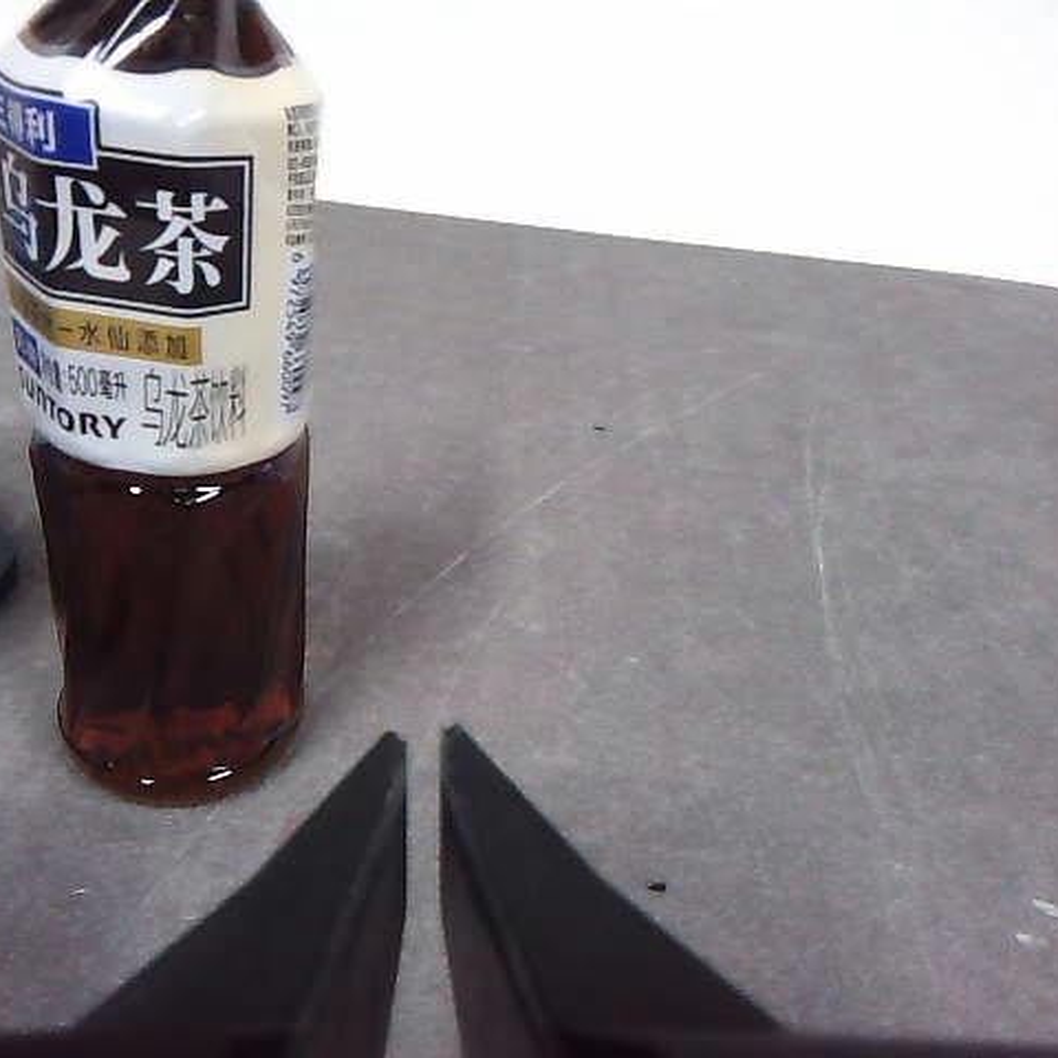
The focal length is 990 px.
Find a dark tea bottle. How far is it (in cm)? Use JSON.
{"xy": [153, 122], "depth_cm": 16.2}
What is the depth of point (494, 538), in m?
0.364
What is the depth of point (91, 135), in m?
0.162
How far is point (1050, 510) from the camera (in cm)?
42.3
